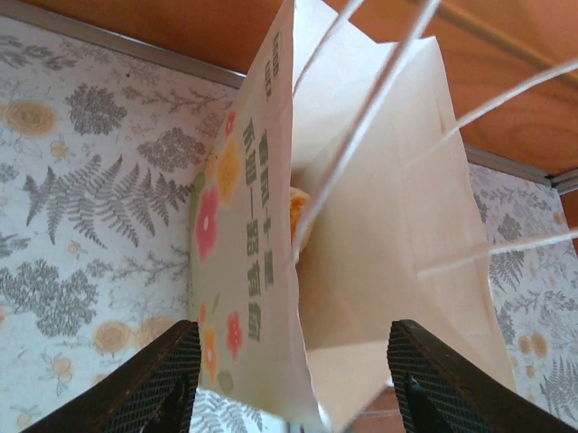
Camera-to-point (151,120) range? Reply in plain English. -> Estimated at 0.403 m.
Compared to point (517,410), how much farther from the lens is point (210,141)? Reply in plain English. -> 0.378 m.
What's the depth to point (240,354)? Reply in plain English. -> It's about 0.201 m away.
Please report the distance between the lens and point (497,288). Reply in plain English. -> Looks like 0.582 m.
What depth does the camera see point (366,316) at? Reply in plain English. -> About 0.252 m.
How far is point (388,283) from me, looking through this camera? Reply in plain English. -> Roughly 0.235 m from the viewpoint.
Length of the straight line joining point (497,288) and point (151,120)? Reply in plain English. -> Around 0.583 m.
